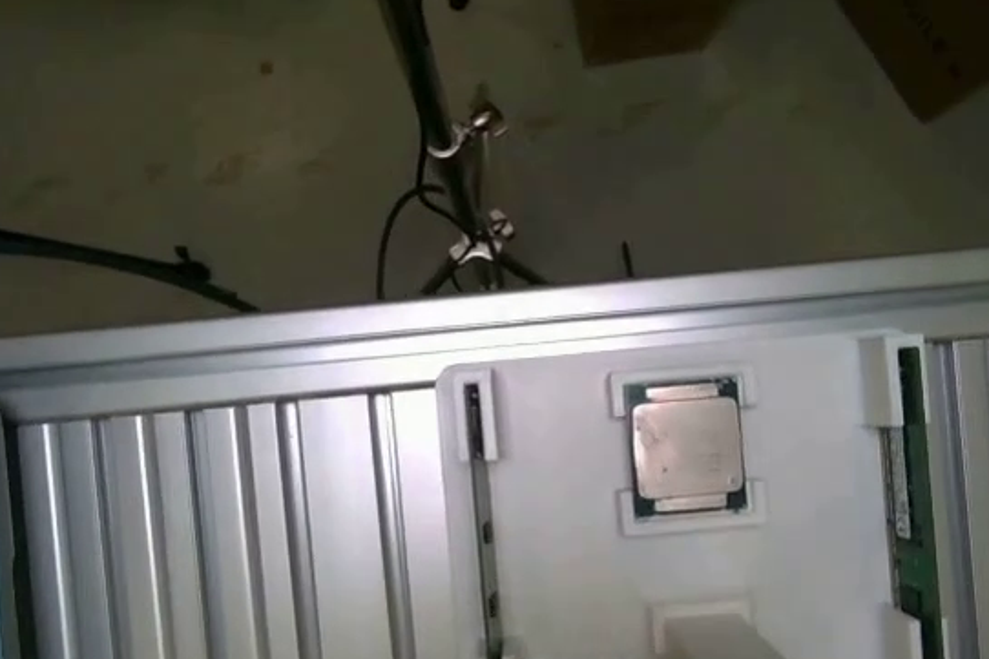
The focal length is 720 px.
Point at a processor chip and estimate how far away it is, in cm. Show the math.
Pixel: (683, 426)
Opposite edges: (681, 383), (691, 510)
Size in pixels = √((691 - 681)² + (510 - 383)²) = 127 px
Actual size ≈ 5.0 cm
Distance = focal length · actual size / size in pixels = 720 · 5.0 / 127 = 28.3 cm
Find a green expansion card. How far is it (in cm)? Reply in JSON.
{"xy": [902, 444], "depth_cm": 27.8}
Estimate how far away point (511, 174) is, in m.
1.153
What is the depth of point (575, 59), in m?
1.167
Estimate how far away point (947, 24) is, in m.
1.020
